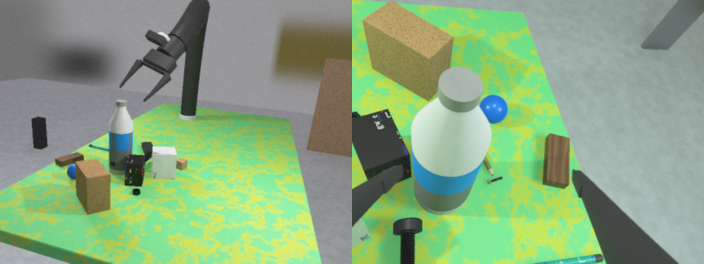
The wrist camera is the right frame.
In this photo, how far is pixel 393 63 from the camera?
393 mm

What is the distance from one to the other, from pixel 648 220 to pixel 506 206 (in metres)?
1.028

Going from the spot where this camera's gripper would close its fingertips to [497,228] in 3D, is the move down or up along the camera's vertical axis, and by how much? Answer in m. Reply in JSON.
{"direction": "down", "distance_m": 0.099}

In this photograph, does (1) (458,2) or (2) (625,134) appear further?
(1) (458,2)

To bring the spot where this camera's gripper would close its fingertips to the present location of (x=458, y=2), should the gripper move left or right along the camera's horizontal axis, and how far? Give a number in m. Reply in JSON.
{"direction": "left", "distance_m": 0.351}

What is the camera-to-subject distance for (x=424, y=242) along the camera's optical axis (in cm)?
33.2

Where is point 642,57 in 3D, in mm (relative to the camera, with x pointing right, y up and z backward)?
(703, 456, -1800)

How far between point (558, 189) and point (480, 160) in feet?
0.634

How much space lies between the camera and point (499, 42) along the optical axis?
536 mm

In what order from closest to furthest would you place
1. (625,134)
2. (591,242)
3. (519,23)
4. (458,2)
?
(591,242) → (519,23) → (625,134) → (458,2)

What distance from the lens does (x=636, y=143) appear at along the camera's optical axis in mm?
1422

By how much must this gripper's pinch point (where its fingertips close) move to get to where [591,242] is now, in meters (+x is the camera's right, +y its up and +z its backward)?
(0.108, -0.126, -0.232)

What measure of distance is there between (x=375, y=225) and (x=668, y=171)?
1.356 m

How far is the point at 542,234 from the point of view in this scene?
14.96 inches

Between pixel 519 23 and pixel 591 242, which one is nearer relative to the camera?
pixel 591 242

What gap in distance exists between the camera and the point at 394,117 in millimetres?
399

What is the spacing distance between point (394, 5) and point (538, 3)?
1.519 m

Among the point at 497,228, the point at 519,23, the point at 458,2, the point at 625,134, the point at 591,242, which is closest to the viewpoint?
the point at 497,228

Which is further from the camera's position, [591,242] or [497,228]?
[591,242]

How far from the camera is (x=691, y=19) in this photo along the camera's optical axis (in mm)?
1710

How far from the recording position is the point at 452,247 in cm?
33.9

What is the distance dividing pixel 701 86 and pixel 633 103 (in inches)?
23.50

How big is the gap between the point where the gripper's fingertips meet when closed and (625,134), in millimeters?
1362

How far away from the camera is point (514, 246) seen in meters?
0.361

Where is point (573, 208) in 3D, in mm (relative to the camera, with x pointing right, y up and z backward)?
(65, -108, -412)

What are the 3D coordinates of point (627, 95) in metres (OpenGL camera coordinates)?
(0.540, 0.200, -1.583)

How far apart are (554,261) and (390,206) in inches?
8.15
